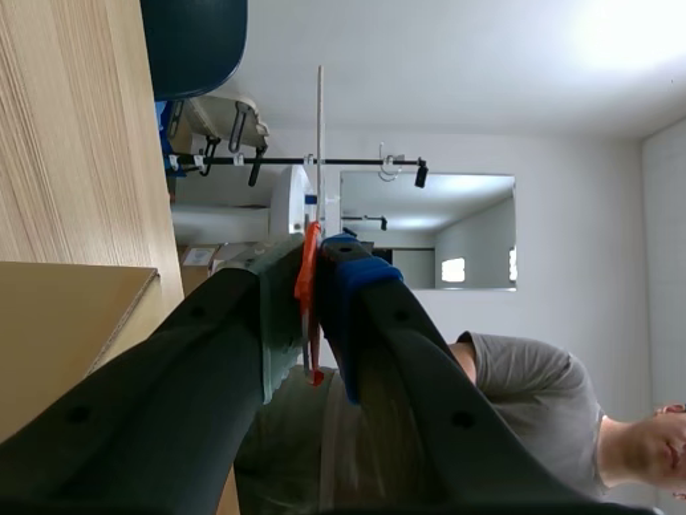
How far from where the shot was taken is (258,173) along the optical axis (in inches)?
92.47

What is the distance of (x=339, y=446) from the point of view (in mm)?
1039

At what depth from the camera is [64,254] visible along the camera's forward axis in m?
0.353

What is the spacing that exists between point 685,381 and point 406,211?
148.9 cm

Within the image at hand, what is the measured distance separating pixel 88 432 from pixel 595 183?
105.52 inches

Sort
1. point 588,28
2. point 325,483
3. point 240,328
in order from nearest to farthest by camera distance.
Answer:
point 240,328 < point 325,483 < point 588,28

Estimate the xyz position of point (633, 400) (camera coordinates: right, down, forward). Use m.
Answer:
(1.352, 0.665, 2.367)

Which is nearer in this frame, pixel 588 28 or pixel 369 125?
pixel 588 28

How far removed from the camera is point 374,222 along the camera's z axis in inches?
109.52

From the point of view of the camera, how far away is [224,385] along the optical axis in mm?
90

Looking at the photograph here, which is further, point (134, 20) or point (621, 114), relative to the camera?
point (621, 114)

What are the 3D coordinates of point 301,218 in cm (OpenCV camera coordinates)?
(-18.6, -18.0, 238.5)

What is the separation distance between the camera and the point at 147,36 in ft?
1.604

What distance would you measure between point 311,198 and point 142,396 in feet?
7.787

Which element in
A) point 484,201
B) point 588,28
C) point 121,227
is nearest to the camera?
point 121,227

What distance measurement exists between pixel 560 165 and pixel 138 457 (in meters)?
2.627

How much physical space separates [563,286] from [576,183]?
492 mm

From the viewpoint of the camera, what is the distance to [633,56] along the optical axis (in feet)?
5.426

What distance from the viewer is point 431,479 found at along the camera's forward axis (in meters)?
0.062

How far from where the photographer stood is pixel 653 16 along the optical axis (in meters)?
1.428

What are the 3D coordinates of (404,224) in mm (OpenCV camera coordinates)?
(340, -181, 2872)

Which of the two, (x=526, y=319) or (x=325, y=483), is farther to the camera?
(x=526, y=319)

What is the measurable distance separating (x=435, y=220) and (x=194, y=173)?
1.283m
